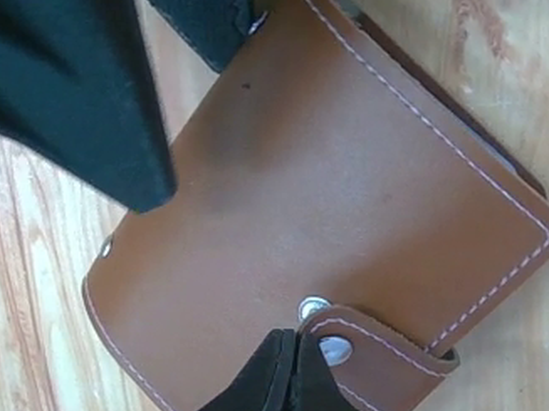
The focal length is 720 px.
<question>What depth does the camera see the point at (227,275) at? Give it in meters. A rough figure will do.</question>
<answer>0.16</answer>
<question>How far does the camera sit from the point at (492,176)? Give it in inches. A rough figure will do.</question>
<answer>5</answer>
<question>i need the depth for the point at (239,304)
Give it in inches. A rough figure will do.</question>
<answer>7</answer>
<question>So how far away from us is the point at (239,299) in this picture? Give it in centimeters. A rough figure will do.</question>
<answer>17</answer>
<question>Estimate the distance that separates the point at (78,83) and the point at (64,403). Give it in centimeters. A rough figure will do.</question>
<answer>14</answer>
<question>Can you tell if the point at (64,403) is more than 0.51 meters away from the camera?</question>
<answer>no</answer>
